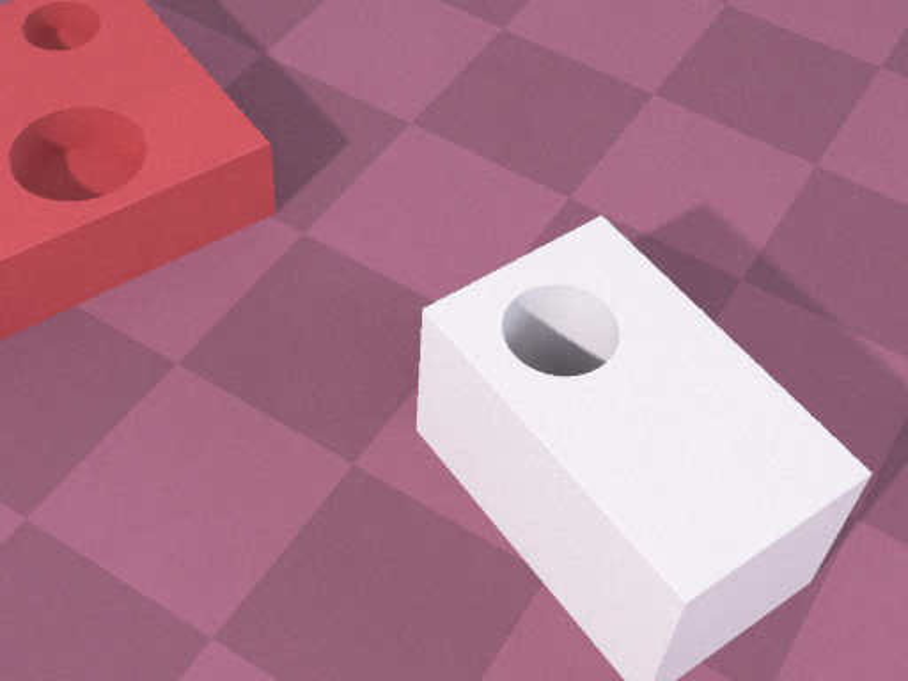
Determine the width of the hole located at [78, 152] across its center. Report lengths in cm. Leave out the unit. 3.2
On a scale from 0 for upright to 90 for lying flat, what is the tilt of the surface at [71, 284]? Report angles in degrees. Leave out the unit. 0
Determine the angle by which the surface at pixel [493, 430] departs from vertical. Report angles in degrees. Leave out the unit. 0
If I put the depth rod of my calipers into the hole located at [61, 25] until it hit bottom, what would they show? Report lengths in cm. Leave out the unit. 0.9
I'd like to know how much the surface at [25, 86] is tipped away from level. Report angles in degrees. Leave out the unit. 0
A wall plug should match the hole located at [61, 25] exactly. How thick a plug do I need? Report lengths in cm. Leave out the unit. 2.0
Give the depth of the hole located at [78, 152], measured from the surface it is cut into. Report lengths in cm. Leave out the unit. 1.3
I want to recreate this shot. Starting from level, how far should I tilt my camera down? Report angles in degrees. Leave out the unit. 52
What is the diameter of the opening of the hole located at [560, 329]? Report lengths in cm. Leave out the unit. 2.3
